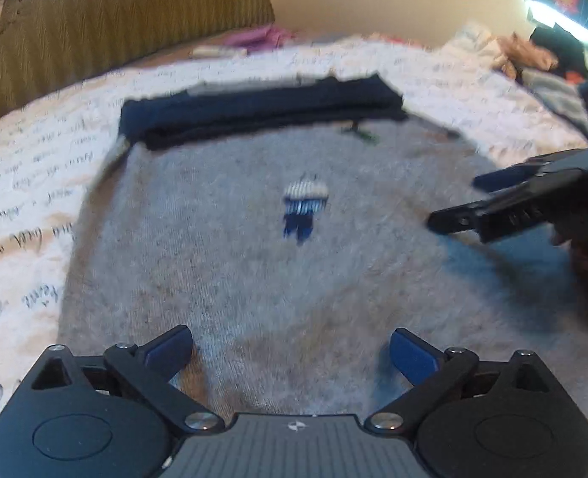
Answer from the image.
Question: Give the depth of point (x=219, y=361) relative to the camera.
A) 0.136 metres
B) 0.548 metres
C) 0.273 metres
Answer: A)

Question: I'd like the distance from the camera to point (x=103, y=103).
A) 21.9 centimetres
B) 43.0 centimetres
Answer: B)

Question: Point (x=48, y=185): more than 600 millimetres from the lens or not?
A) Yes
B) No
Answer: B)

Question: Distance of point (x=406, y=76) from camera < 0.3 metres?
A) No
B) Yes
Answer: A)

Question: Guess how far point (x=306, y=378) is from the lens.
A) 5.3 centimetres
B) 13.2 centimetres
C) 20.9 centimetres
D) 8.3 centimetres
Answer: B)

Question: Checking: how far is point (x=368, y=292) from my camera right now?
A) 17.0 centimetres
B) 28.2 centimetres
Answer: A)

